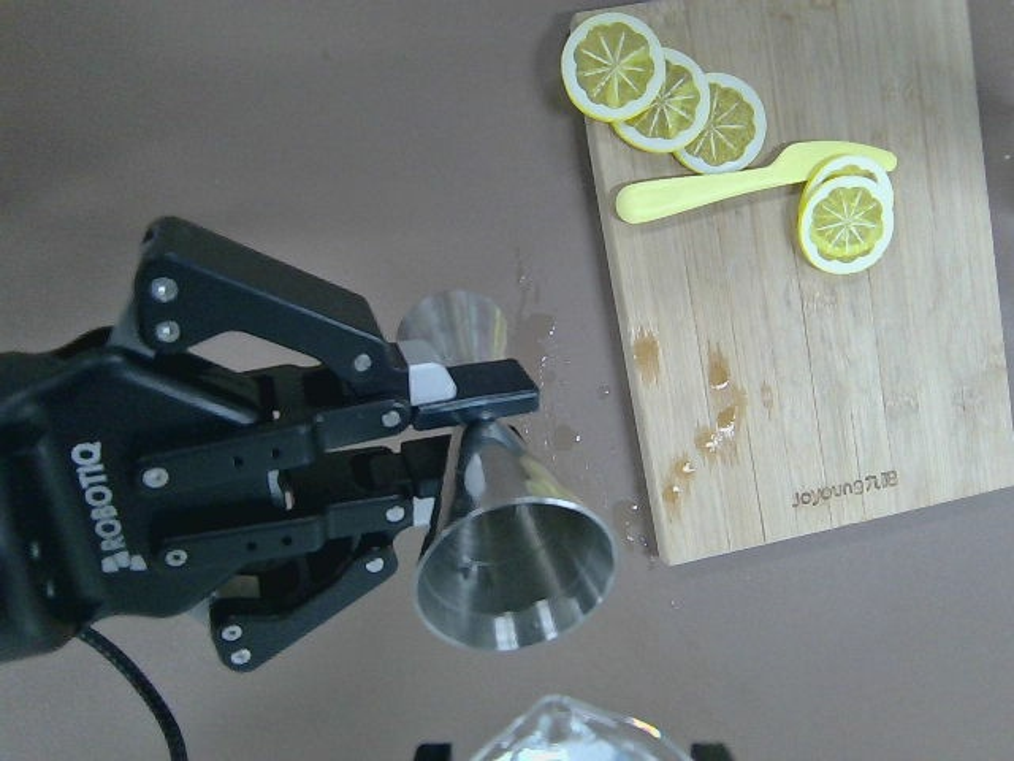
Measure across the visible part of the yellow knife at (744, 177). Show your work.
Physical size ≈ 16.1 cm
Edge pixels: (617, 204), (879, 149)
Size in the image = √((879 - 617)² + (204 - 149)²) = 268 px
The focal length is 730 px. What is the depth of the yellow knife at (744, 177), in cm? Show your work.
Depth = focal length × physical size / size in the image = 730 × 16.1 / 268 = 43.9 cm
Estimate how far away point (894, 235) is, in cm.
44.2
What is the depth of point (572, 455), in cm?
45.2
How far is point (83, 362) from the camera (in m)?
0.169
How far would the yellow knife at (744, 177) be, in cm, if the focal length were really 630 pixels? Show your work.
Depth = focal length × physical size / size in the image = 630 × 16.1 / 268 = 37.8 cm
